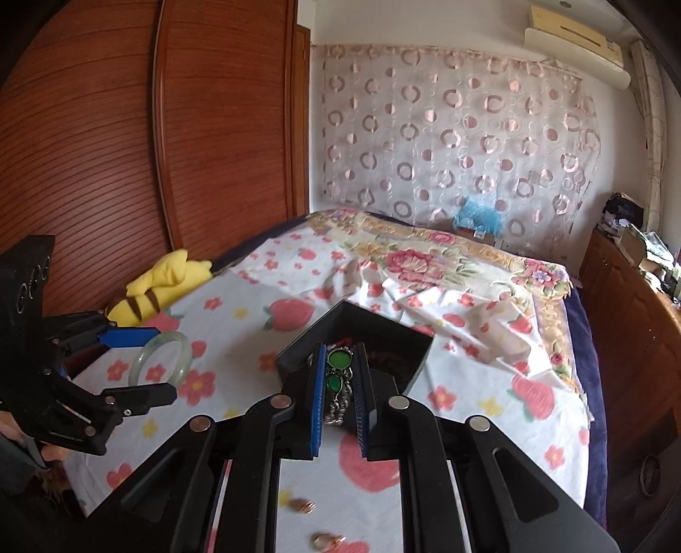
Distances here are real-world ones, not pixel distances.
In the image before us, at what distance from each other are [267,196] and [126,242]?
716 mm

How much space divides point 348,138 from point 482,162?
1.094 m

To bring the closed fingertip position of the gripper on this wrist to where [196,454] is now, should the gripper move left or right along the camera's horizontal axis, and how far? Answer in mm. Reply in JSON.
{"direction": "left", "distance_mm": 40}

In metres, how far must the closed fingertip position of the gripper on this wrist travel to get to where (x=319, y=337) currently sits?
0.190

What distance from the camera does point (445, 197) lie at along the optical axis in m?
1.827

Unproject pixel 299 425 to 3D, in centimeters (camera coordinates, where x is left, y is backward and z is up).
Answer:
(1.3, -7.3, -4.3)

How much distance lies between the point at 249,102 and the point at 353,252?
83.1 cm

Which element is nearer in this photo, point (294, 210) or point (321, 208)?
point (294, 210)

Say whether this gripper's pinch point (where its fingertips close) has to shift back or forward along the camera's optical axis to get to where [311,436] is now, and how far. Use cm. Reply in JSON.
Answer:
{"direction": "back", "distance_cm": 6.0}

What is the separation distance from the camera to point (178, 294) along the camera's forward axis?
0.603 metres

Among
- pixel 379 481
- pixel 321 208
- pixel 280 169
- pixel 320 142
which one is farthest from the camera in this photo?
pixel 321 208

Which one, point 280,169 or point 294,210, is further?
point 294,210

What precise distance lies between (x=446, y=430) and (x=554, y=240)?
2.147 metres

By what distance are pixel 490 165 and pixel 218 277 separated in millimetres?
1911

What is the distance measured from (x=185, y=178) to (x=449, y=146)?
1722mm

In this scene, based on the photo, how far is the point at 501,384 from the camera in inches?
10.96

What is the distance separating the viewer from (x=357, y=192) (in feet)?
7.063

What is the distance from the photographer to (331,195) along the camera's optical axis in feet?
7.507

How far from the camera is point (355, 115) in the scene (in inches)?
70.57

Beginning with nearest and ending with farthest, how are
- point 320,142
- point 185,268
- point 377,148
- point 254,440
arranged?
point 254,440
point 185,268
point 377,148
point 320,142

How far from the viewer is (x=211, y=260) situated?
1000 millimetres

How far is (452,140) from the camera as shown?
1.572m

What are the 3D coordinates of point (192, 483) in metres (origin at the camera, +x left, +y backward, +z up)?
(0.036, -0.043, -0.048)

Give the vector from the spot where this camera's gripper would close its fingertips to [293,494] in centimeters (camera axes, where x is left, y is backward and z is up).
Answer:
(4.4, -5.4, -15.5)

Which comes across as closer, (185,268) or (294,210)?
(185,268)

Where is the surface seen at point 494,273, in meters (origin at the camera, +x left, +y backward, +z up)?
(-0.700, -1.035, 0.059)

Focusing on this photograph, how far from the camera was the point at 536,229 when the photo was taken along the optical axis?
1.512 m
